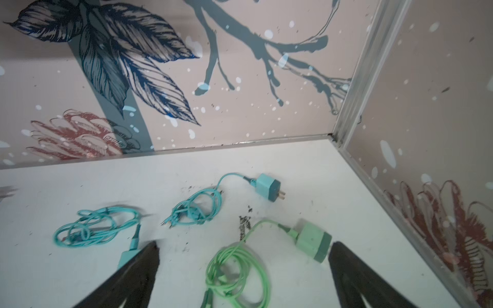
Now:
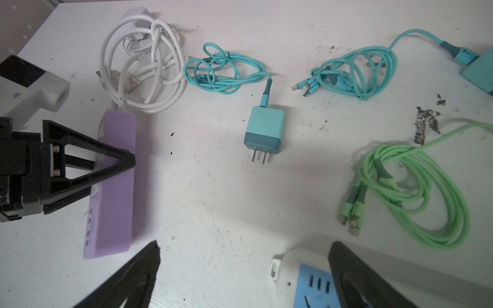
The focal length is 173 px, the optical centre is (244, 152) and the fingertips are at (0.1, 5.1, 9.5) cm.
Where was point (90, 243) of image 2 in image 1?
out of view
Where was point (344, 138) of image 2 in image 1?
[199, 253]
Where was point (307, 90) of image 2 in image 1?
[171, 224]
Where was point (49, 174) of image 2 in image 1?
out of view
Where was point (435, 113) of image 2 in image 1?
[248, 217]
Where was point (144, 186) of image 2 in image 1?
out of view
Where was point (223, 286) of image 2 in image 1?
out of view
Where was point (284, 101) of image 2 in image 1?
[156, 235]
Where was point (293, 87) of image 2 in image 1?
[161, 223]
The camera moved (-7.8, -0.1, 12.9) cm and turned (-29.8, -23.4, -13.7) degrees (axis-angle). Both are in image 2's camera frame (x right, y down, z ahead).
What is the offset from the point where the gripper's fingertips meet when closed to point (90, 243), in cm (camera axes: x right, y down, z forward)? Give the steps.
In image 1: out of view, so can't triangulate
Estimated depth: about 17.6 cm
Right of the camera: about -15.8 cm
Down from the camera: about 8.7 cm
From the fingertips = (right, down, depth) - fingertips = (-15.8, 8.7, 17.6) - (0.1, 5.1, 9.5) = (-15.9, 3.6, 8.1) cm
Is that point where the fingertips would close? no
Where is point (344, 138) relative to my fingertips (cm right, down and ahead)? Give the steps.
In image 1: (199, 253)
Lens distortion: small
With the camera's turn undone = (199, 253) rotated by (29.8, 23.4, 13.7) degrees = (264, 149)
Shift in x = 264 - 344 = -80 px
Pixels from centre = 264 - 244 = 20 px
Depth = (focal length * move right - pixels from centre * move ahead) / shift = (173 * (-7.8) - 20 * 12.9) / (-80) = (-1349.4 - 258) / (-80) = -1607.4 / (-80) = 20.1 cm
Right of the camera: about 11.5 cm
Down from the camera: about -1.5 cm
From the fingertips = (right, down, depth) - fingertips = (11.5, -1.5, 20.1) - (0.1, 5.1, 9.5) = (11.4, -6.6, 10.6) cm
Is that point where the fingertips would close? no
